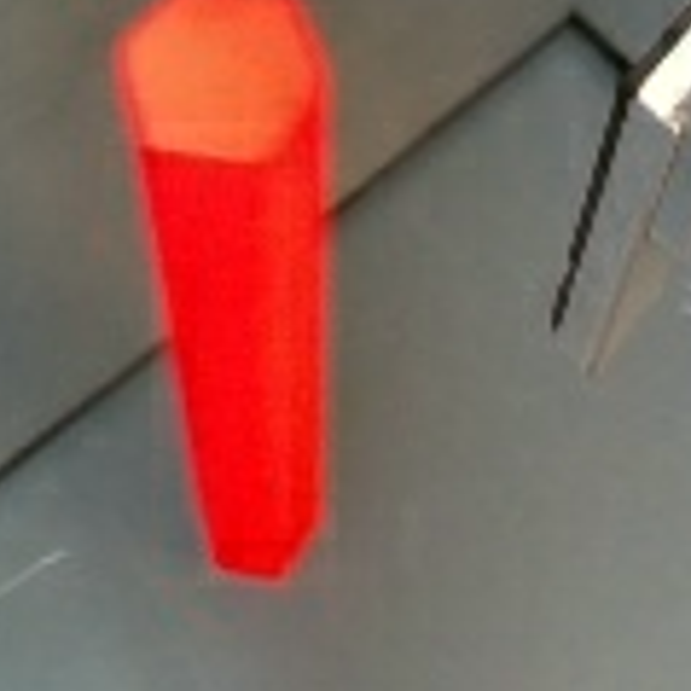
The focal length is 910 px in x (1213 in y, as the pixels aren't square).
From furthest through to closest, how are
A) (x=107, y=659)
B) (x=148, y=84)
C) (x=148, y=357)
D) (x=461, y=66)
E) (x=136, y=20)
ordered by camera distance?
(x=461, y=66)
(x=148, y=357)
(x=136, y=20)
(x=107, y=659)
(x=148, y=84)

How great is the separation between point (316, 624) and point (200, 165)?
15.0 cm

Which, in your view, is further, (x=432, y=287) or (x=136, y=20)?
(x=432, y=287)

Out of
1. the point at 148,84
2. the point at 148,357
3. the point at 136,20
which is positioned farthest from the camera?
the point at 148,357

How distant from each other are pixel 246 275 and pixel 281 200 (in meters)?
0.017

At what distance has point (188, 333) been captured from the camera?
0.207m

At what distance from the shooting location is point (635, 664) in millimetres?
285

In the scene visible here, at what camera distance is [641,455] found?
315 millimetres

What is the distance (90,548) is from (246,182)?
157 mm

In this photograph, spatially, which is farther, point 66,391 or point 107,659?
point 66,391

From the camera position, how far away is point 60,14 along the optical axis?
0.288 m

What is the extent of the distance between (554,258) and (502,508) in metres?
0.083

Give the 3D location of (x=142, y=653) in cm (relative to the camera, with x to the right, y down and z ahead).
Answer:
(-6.2, 7.0, 28.0)

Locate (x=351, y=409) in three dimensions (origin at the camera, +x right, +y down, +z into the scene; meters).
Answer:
(0.002, 0.016, 0.318)

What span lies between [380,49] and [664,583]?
176 mm

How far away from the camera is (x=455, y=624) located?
0.288 metres

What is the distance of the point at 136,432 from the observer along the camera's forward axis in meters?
0.311

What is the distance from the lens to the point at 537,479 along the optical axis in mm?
310

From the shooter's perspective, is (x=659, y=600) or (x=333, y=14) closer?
(x=659, y=600)

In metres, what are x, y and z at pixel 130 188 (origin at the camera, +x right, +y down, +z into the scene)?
(-0.073, -0.040, 0.307)

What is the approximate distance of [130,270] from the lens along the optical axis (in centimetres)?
31.0

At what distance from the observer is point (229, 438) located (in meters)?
0.233

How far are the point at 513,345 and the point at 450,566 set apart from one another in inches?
2.72
